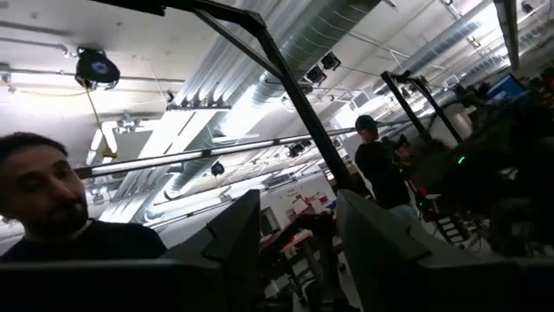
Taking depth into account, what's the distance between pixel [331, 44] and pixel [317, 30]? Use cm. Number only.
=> 31.9
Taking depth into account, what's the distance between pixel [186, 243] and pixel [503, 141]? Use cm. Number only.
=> 45.1
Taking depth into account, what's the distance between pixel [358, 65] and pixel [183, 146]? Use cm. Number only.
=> 303.7
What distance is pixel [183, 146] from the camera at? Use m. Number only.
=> 3.595
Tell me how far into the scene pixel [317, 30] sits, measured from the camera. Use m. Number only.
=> 2.688
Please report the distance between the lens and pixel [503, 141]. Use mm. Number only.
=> 373
